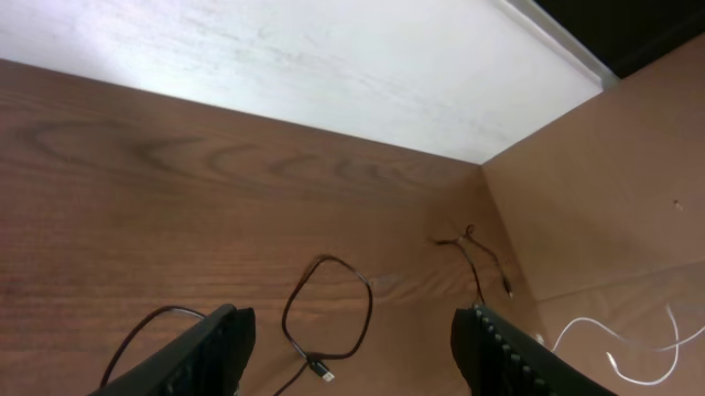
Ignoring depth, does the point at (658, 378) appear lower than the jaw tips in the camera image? yes
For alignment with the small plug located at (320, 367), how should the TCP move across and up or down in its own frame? left: 49 mm, down: 355 mm
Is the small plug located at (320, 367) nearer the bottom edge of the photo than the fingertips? yes
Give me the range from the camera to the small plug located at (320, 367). approx. 492 mm
